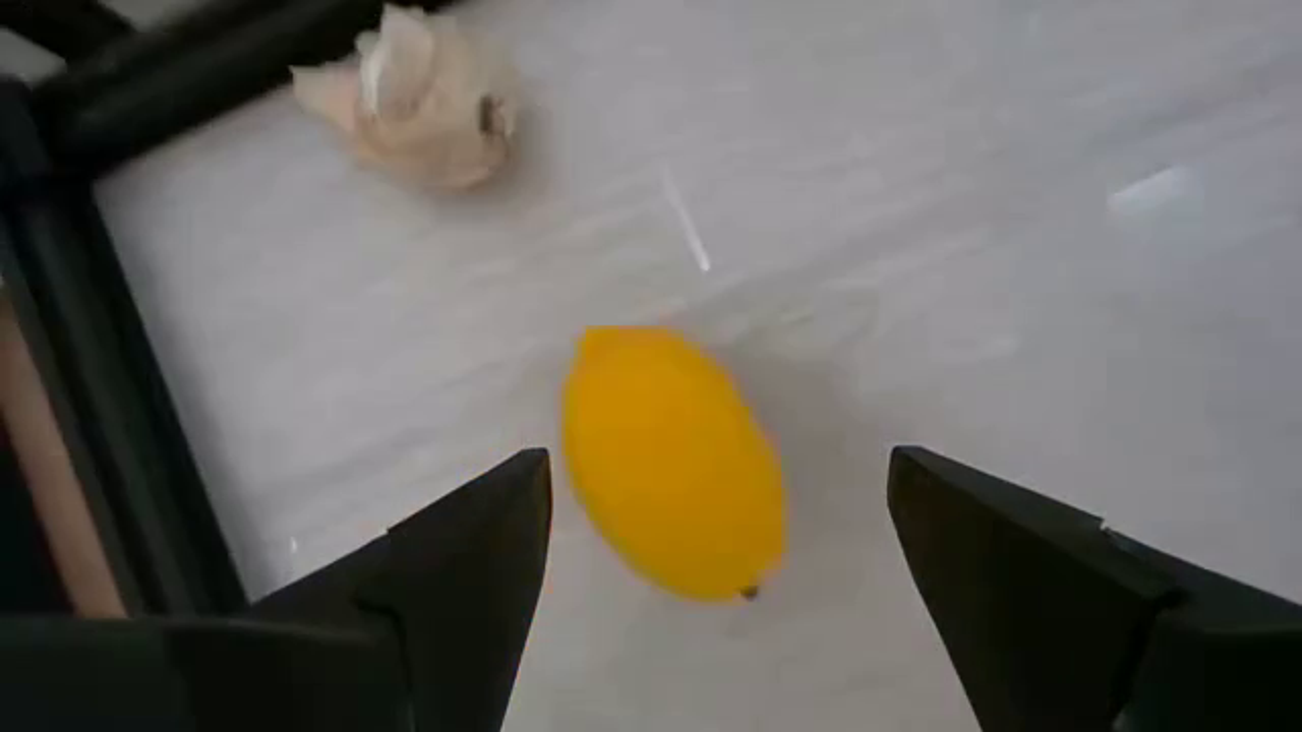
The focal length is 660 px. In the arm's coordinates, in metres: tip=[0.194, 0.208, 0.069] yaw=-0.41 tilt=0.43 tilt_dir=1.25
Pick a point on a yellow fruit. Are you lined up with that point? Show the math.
Yellow fruit: at (672, 466)
Going straight down, the gripper lands at: (710, 474)
Offset right in the image: about -0.008 m
Offset up in the image: about 0.002 m
Image right, in the arm's axes = (cos(yaw), sin(yaw)) = (cos(-0.41), sin(-0.41)) = (0.917, -0.399)
Image up, in the arm's axes = (-sin(yaw), cos(yaw)) = (0.399, 0.917)
Move = offset right * image right + offset up * image up = -0.008 * (0.917, -0.399) + 0.002 * (0.399, 0.917) = (-0.007, 0.005) m
Goal = tip + move = (0.194, 0.208) + (-0.007, 0.005) = (0.187, 0.213) m
Length of the move = sqrt((-0.007)^2 + 0.005^2) = 0.009 m
Lined up (within 0.02 m)? 0.009 < 0.02, so yes
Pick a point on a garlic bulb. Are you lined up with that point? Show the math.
Garlic bulb: at (418, 100)
Going straight down, the gripper lands at: (710, 474)
Offset right in the image: about -0.066 m
Offset up in the image: about 0.085 m
Image right, in the arm's axes = (cos(yaw), sin(yaw)) = (cos(-0.41), sin(-0.41)) = (0.917, -0.399)
Image up, in the arm's axes = (-sin(yaw), cos(yaw)) = (0.399, 0.917)
Move = offset right * image right + offset up * image up = -0.066 * (0.917, -0.399) + 0.085 * (0.399, 0.917) = (-0.027, 0.104) m
Goal = tip + move = (0.194, 0.208) + (-0.027, 0.104) = (0.167, 0.312) m
Length of the move = sqrt((-0.027)^2 + 0.104^2) = 0.107 m
Lined up (within 0.02 m)? 0.107 >= 0.02, so no
